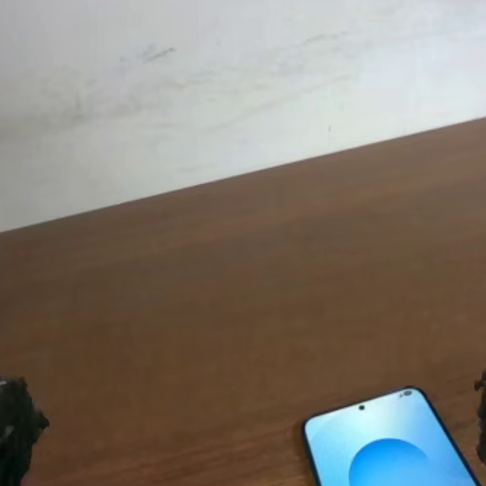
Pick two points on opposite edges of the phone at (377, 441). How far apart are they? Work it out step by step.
Actual size ≈ 7.9 cm
Endpoints: (305, 441), (453, 441)
Size in the image = 453 - 305 = 148 px
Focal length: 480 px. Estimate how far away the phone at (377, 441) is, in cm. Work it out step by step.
Distance = focal length * actual size / size in the image = 480 * 7.9 / 148 = 25.6 cm
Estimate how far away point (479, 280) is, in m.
0.361
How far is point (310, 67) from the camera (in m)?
0.564
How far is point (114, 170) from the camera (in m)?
0.598
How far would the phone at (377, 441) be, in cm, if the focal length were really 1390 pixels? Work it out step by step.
Distance = focal length * actual size / size in the image = 1390 * 7.9 / 148 = 74.2 cm
